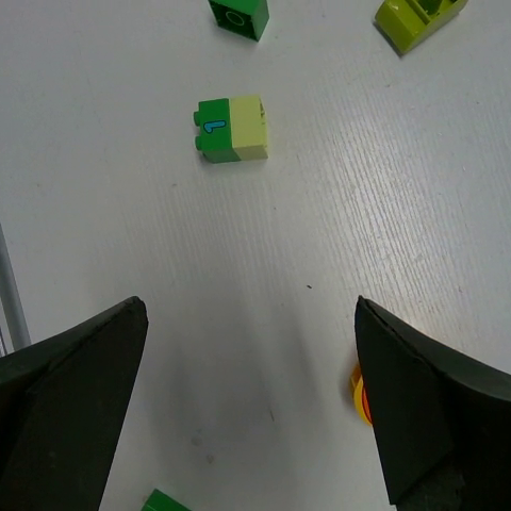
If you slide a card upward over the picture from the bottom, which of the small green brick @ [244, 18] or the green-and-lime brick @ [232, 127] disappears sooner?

The green-and-lime brick.

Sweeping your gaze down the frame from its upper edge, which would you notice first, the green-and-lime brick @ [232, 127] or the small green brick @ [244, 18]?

The small green brick.

